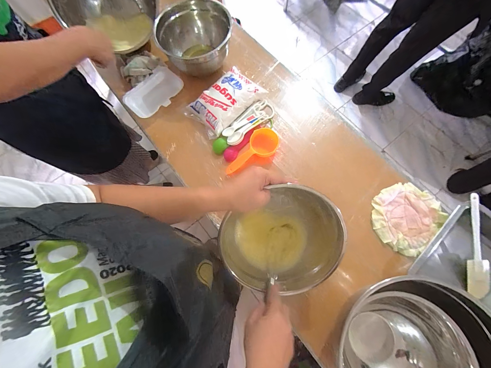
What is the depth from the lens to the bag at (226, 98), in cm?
61.4
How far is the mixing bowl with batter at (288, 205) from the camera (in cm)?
45.3
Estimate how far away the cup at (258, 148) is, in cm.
58.9
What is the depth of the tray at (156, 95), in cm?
65.2
